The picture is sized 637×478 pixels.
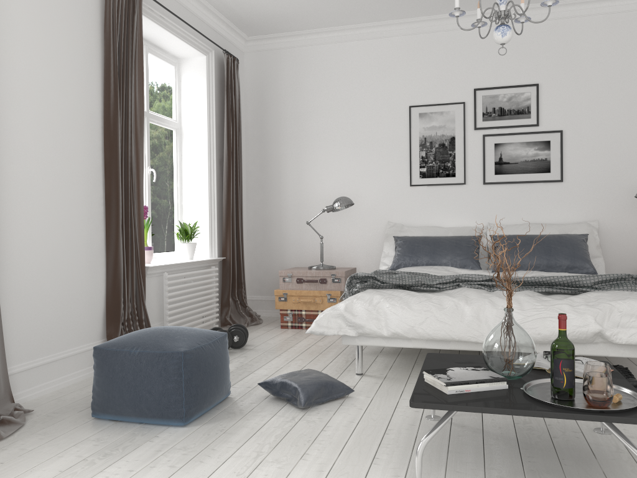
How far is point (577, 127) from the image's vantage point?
5168 millimetres

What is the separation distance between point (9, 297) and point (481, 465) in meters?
2.51

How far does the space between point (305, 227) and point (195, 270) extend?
1.42 metres

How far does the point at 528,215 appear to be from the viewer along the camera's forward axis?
530 cm

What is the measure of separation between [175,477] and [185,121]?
12.8 feet

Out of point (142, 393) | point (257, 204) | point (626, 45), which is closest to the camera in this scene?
point (142, 393)

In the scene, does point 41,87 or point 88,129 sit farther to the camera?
point 88,129

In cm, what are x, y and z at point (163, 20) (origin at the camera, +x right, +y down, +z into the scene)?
(-127, -178, 450)

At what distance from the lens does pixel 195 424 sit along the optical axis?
8.72 ft

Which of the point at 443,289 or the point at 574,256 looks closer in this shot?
the point at 443,289

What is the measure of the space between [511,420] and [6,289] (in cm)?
269

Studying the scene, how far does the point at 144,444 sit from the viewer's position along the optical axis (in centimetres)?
242

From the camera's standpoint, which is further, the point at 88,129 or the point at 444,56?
the point at 444,56

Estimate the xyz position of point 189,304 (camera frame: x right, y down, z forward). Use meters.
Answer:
(-1.14, 0.58, 4.86)

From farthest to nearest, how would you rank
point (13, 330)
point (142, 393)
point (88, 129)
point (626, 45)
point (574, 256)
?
point (626, 45), point (574, 256), point (88, 129), point (13, 330), point (142, 393)

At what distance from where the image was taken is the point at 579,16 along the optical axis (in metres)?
5.14

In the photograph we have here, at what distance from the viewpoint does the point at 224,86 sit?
537 cm

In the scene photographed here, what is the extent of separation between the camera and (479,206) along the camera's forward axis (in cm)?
542

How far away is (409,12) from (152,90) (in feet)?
8.38

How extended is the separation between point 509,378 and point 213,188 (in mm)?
3743

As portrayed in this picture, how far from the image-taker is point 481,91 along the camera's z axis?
5389 millimetres

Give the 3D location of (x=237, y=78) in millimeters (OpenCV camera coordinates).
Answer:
(-825, -1641, 5650)

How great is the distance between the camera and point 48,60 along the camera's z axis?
326cm
